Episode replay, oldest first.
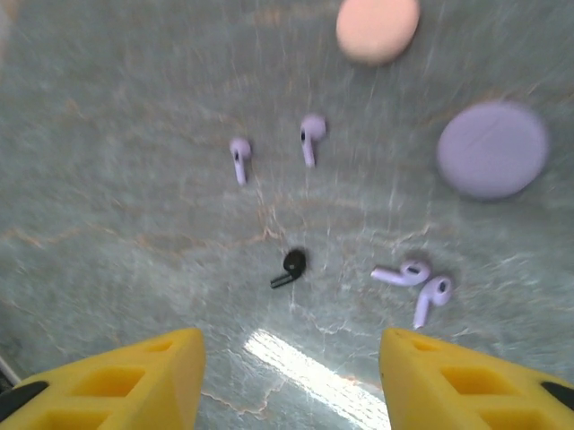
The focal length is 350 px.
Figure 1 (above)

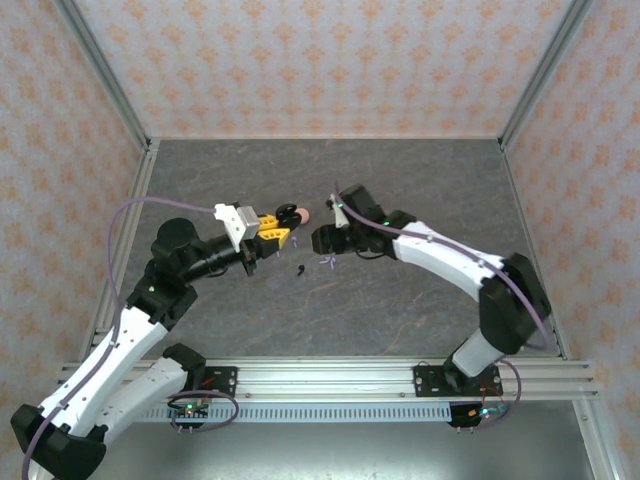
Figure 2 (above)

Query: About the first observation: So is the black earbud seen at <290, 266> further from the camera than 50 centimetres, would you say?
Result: No
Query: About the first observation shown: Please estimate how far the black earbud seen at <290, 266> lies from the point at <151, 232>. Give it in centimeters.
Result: 14
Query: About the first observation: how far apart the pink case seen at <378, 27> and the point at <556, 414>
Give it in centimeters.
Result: 21
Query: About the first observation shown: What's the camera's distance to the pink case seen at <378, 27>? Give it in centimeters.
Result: 20
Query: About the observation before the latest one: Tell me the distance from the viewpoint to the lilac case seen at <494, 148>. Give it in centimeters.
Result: 17
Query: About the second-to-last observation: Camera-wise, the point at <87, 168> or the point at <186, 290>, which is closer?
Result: point at <186, 290>
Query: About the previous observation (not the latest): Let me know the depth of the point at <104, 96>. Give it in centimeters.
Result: 34
